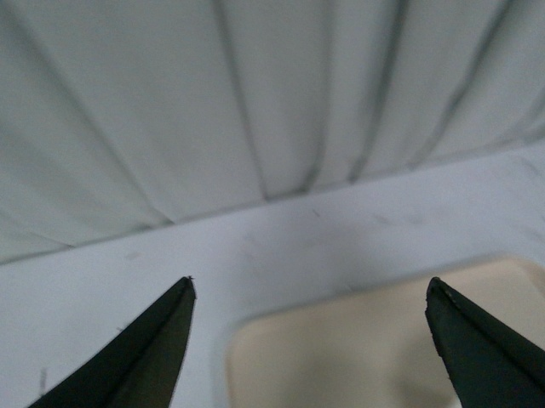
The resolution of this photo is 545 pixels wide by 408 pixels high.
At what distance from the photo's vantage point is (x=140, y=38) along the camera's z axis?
199mm

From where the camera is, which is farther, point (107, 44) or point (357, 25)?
point (357, 25)

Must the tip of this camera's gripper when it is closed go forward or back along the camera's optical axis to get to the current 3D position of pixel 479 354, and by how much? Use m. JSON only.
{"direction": "back", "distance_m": 0.024}

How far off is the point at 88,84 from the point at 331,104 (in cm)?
17.9

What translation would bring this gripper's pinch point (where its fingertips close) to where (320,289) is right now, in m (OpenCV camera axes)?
(0.037, 0.055, 0.221)

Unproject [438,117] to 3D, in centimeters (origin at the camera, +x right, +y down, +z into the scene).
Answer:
(16.0, -8.8, 32.3)

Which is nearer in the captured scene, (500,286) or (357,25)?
(357,25)

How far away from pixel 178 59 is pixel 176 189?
0.498 feet

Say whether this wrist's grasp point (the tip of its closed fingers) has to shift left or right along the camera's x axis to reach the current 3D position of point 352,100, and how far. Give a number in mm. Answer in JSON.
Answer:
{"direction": "right", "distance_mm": 57}

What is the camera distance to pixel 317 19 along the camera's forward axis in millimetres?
219

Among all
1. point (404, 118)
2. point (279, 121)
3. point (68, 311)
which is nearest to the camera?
point (279, 121)

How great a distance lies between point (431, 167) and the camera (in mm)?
403

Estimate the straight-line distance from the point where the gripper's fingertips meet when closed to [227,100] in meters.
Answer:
0.189

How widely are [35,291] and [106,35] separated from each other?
0.960 ft

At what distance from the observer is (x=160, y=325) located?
77mm

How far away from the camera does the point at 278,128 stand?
0.975 feet

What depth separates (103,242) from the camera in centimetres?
38.3

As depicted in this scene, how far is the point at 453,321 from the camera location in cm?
8.5

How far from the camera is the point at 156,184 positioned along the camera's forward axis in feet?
1.075

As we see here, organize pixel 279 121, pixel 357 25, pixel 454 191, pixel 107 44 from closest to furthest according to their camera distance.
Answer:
1. pixel 107 44
2. pixel 357 25
3. pixel 279 121
4. pixel 454 191

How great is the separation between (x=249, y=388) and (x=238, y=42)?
0.859ft

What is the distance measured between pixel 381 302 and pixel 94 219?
308 mm

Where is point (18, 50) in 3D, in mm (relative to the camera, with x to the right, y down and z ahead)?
(-146, -91, 194)

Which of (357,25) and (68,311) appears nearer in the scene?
(357,25)

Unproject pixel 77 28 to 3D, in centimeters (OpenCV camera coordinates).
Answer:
(-10.8, -10.0, 18.6)

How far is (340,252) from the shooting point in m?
0.349
